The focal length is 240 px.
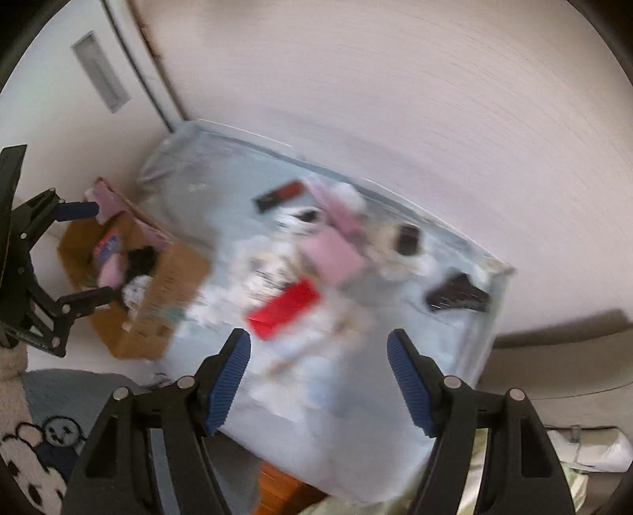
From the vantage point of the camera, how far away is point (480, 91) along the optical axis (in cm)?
12.5

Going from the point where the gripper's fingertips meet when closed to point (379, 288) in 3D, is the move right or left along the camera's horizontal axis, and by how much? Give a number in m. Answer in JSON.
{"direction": "right", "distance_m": 0.081}

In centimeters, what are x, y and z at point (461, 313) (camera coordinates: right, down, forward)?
(19.8, 6.5, 28.5)

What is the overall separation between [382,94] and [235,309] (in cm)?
30.9

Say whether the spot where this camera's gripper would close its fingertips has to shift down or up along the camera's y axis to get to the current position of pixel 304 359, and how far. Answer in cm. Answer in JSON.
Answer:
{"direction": "down", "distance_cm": 7.8}

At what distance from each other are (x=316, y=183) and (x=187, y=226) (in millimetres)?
216

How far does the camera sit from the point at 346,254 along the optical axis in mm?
305

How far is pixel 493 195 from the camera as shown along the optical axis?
200mm

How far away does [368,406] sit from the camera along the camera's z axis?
259 mm

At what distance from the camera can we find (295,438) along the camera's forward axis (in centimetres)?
24.9

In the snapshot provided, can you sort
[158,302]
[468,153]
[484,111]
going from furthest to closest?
[158,302] → [468,153] → [484,111]

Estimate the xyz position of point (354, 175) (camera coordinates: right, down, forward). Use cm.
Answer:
(5.6, -13.1, 33.7)

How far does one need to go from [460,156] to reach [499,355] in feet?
1.553

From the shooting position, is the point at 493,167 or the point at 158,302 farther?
the point at 158,302

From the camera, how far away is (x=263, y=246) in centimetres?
33.3

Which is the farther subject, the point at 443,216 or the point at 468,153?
the point at 443,216

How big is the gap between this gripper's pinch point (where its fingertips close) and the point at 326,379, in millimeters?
176

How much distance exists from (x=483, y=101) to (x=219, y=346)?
39.3cm

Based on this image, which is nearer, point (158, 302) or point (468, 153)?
point (468, 153)

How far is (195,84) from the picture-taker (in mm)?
305

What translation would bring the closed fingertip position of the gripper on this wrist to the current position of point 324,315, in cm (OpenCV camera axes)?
(0.9, 2.5, 16.9)

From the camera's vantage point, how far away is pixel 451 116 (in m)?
0.168

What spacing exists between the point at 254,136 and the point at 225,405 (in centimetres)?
41.3

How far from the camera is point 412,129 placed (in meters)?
0.211

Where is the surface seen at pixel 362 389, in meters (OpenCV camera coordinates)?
(0.057, 0.151, 0.267)

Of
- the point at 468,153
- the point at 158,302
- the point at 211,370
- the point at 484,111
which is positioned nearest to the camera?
the point at 211,370

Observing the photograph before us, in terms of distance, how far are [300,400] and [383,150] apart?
0.320 metres
